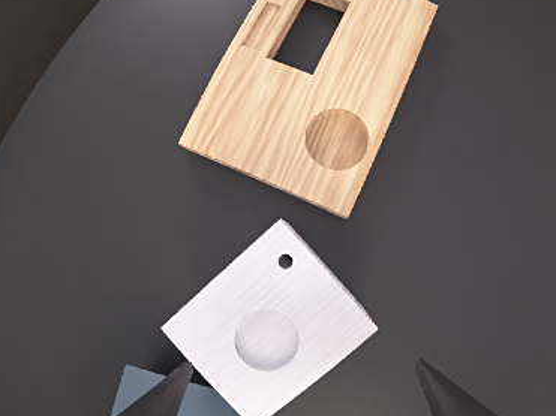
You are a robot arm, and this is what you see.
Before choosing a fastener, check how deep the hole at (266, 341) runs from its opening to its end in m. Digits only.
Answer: 0.004
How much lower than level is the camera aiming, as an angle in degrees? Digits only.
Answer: 83
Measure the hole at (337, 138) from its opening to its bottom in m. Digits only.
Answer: 0.013
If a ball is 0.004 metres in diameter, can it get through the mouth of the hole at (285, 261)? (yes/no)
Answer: Yes.
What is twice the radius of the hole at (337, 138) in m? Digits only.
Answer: 0.046
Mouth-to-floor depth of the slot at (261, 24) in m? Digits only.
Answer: 0.004
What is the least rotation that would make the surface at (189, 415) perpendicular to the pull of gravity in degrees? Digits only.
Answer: 32
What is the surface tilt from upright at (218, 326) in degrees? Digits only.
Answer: 90
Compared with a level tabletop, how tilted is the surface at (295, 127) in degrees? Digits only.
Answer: 1
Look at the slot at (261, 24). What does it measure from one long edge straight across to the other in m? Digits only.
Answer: 0.013
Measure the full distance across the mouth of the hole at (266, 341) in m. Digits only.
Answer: 0.037
